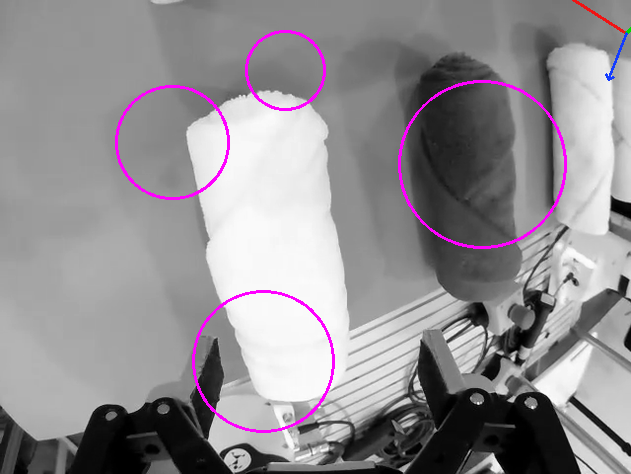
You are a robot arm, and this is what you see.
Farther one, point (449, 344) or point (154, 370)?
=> point (449, 344)
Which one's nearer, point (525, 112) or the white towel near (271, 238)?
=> white towel near (271, 238)
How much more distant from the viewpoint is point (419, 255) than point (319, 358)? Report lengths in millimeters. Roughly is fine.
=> 96
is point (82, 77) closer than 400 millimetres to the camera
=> yes
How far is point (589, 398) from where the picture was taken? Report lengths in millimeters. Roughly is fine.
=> 1804
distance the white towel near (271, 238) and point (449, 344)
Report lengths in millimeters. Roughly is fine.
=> 543
